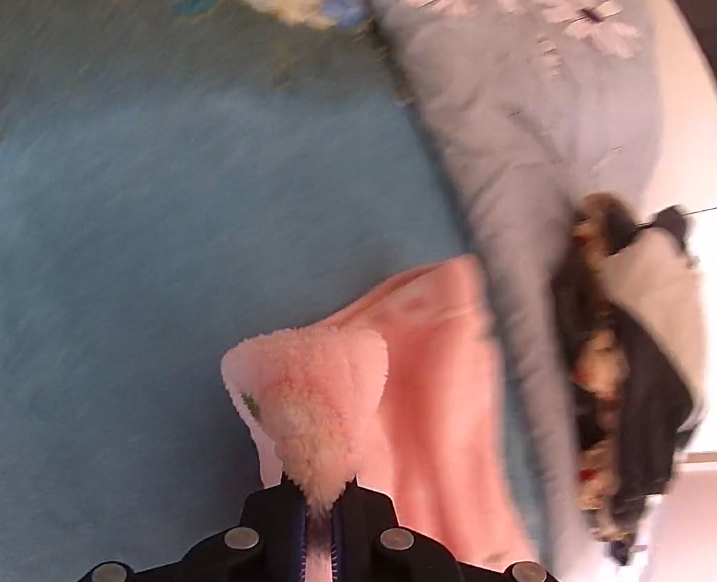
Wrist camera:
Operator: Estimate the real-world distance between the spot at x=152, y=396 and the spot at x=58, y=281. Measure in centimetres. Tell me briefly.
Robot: Roughly 7.1 cm in a straight line.
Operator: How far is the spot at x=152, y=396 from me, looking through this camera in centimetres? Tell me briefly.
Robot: Around 18.1 cm.
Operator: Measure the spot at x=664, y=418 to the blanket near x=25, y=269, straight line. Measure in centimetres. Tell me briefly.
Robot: Roughly 56.1 cm in a straight line.
